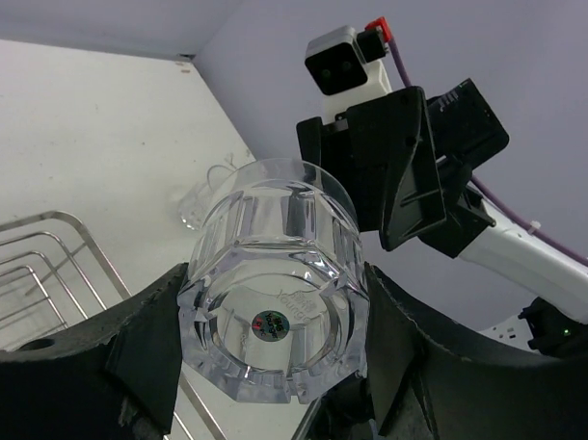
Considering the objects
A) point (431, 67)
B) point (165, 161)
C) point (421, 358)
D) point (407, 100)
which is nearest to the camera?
point (421, 358)

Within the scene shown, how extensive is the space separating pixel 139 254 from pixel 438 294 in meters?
0.640

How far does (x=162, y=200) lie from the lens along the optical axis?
1.962ft

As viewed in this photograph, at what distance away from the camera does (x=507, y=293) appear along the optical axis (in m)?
0.782

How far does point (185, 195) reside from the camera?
2.105 ft

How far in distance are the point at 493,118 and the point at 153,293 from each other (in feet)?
1.035

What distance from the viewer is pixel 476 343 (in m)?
0.072

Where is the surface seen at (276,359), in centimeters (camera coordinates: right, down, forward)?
(-0.6, 5.0, 13.3)

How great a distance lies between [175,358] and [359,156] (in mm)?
211

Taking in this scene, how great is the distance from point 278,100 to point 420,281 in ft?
1.733

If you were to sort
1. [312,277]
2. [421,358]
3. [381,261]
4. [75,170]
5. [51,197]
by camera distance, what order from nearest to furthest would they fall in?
[421,358] → [312,277] → [51,197] → [75,170] → [381,261]

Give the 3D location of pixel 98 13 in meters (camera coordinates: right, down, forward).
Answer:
(-0.323, -0.341, 0.622)

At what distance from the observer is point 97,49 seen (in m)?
0.680

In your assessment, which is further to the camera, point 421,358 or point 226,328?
point 226,328

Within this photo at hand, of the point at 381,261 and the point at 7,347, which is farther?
the point at 381,261

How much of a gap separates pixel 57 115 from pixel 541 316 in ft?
2.325

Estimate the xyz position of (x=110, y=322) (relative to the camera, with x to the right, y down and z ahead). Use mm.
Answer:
(-43, 24, 88)

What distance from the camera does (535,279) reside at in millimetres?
406

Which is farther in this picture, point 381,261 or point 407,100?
point 381,261

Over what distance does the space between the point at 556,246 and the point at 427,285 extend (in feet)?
1.465

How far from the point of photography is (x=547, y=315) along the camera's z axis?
0.467m

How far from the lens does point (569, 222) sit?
69.5 cm

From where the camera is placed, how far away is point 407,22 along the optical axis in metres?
0.720
